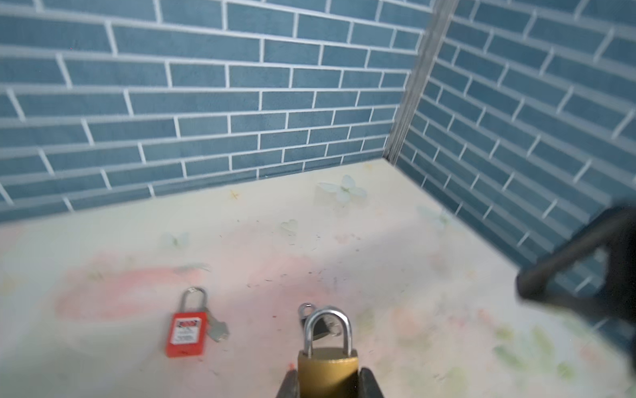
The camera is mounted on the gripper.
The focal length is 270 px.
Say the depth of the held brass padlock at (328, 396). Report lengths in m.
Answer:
Around 0.082 m.
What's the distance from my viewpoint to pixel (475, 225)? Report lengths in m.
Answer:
Around 0.665 m.
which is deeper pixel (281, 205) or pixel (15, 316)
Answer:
Pixel (281, 205).
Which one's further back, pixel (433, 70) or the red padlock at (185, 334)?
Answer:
Pixel (433, 70).
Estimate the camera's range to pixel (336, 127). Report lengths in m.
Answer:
Around 0.698 m.
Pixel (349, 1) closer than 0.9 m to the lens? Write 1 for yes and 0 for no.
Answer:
1
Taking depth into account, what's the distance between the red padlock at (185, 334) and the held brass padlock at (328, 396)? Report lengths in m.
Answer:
Around 0.302 m.
